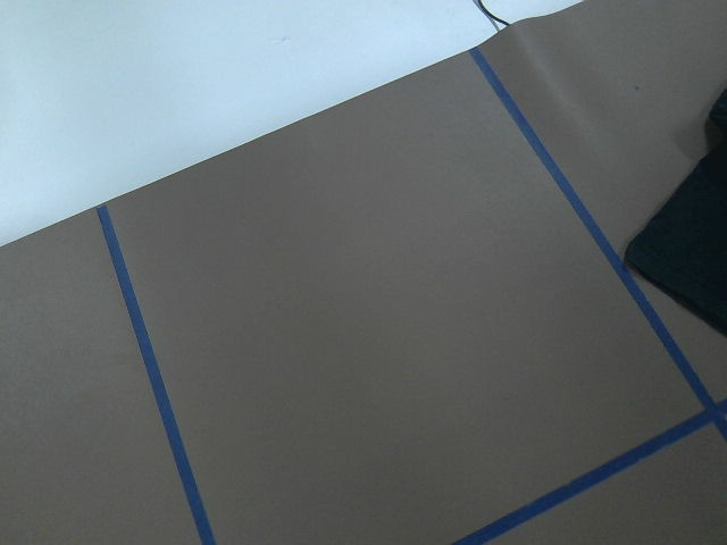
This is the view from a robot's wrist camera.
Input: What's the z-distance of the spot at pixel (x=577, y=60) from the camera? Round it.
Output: The spot at pixel (x=577, y=60) sits about 53 centimeters away.
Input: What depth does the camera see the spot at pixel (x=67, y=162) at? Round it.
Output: The spot at pixel (x=67, y=162) sits about 62 centimeters away.
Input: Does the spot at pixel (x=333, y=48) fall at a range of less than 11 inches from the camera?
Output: no
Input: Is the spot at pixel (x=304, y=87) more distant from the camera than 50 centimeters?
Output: yes
